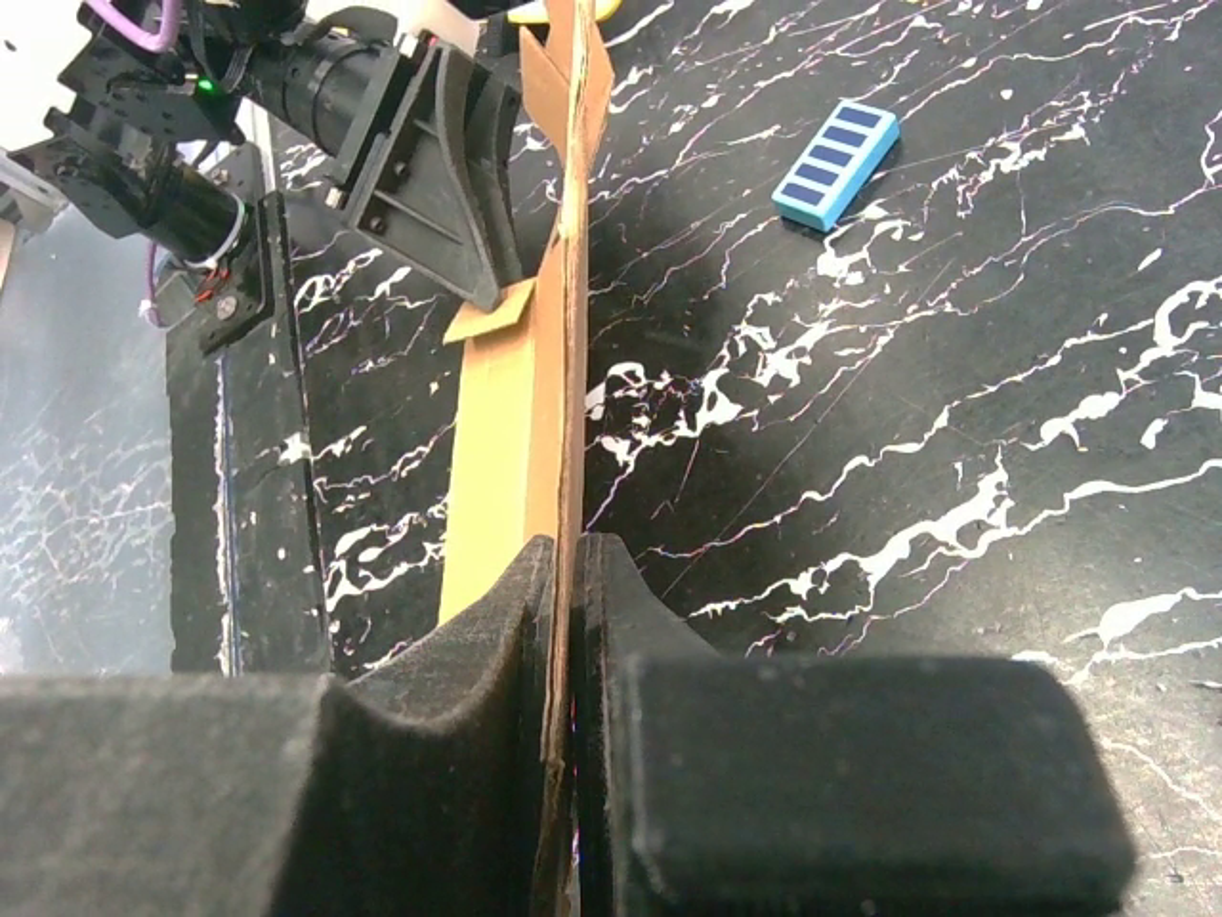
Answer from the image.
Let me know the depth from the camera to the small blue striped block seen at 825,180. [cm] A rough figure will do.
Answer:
34 centimetres
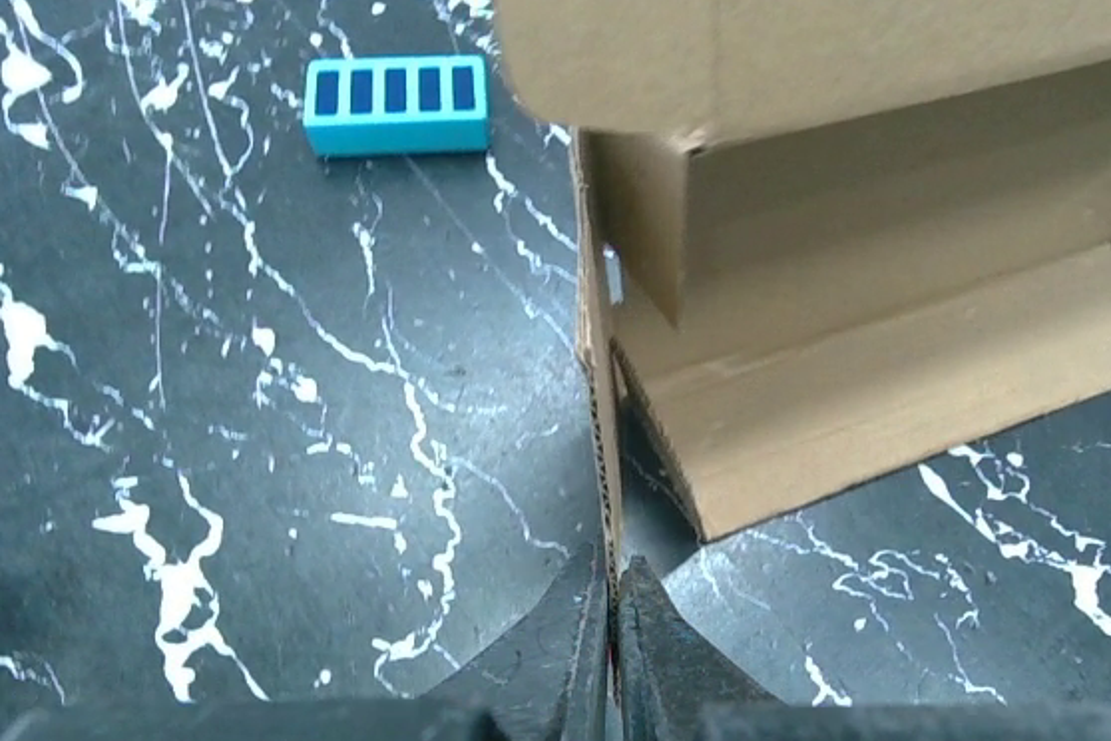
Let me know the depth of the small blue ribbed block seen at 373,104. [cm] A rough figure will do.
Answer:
25 centimetres
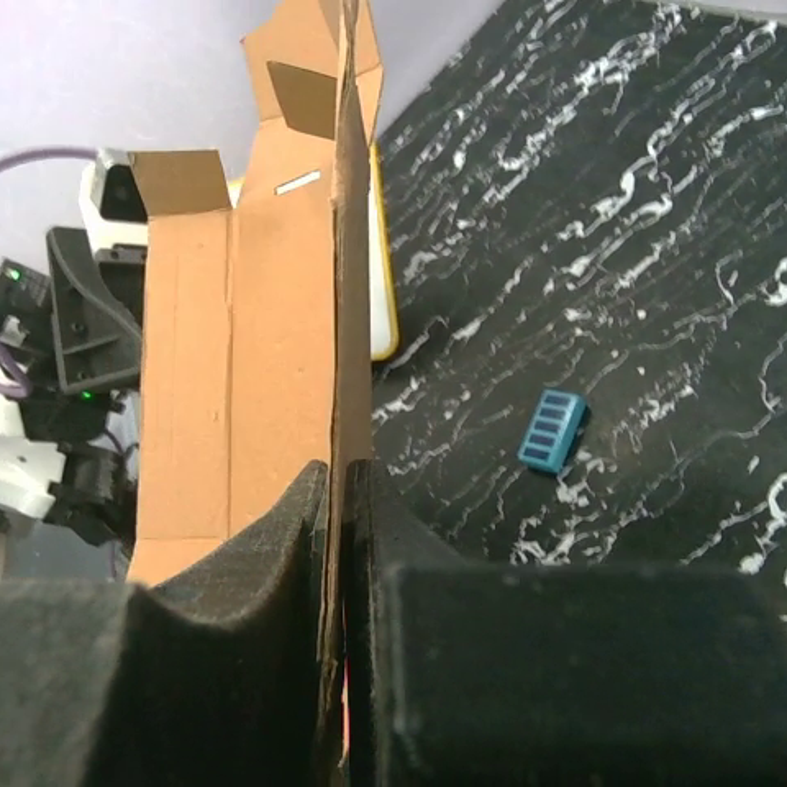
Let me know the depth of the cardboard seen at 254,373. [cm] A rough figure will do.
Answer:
31 centimetres
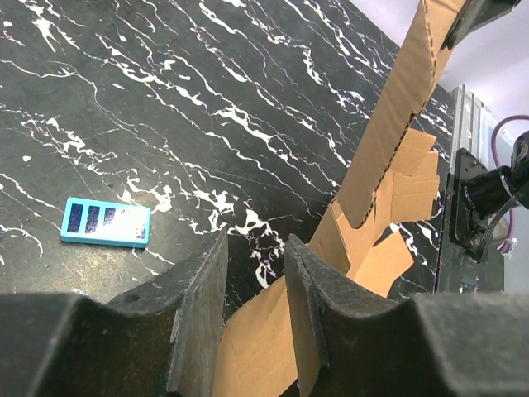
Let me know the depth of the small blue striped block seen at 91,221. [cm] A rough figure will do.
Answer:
23 centimetres
